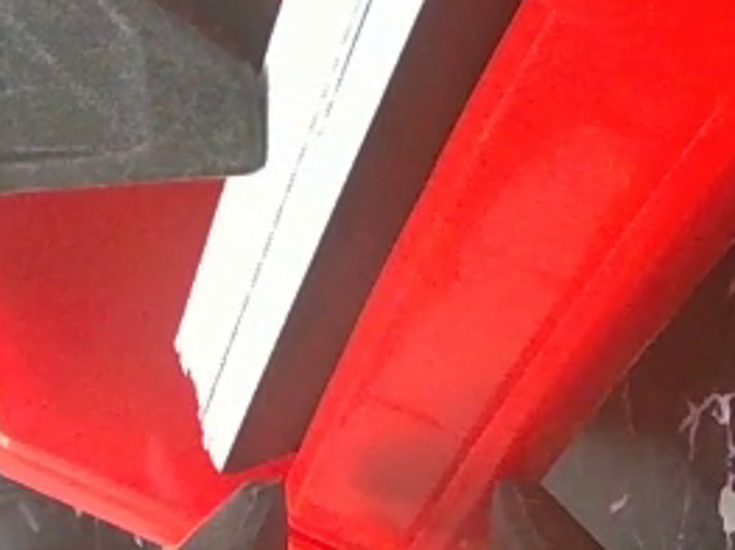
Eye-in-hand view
Work out how far the spot at (607, 300) is from the camera's viewpoint. Give it in m. Number only. 0.119
The spot at (269, 453) — depth? Give it in m. Number only. 0.151
For the spot at (149, 342) and the spot at (635, 194), whose distance to the camera is larger? spot at (149, 342)
Tell which is farther away: the spot at (663, 280) or the spot at (88, 319). spot at (88, 319)
From this vantage point, how far off is the spot at (680, 529)? Give it in m. Number only. 0.161
dist the spot at (269, 453) to the spot at (663, 280)? Give it in m. Number only. 0.058
